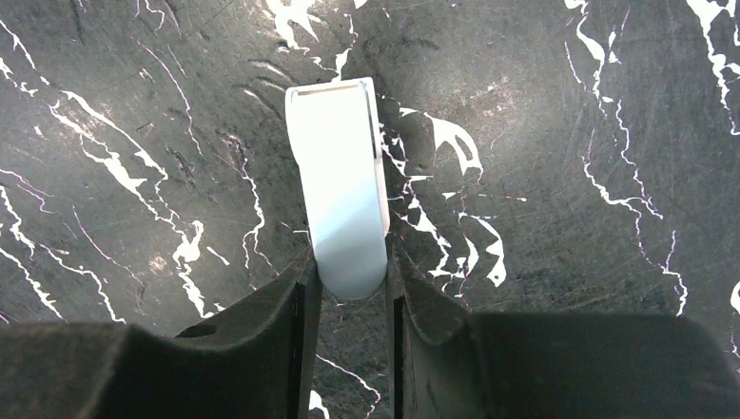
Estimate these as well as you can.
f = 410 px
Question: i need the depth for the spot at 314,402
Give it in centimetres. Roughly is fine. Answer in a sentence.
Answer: The spot at 314,402 sits about 21 cm away.

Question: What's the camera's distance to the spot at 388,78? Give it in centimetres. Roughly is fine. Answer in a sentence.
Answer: The depth is 14 cm.

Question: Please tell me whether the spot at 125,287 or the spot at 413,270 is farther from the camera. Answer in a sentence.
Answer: The spot at 125,287 sits farther back.

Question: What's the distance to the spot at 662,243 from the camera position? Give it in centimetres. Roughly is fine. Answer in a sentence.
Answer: Its depth is about 17 cm.

